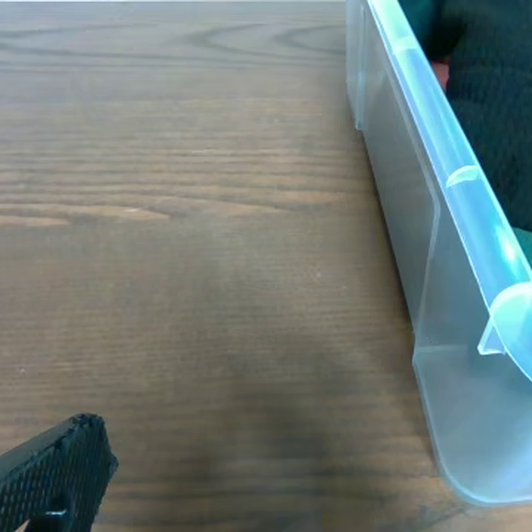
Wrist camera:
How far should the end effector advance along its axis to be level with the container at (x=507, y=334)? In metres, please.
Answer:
approx. 0.014 m
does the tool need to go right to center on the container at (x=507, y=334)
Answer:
yep
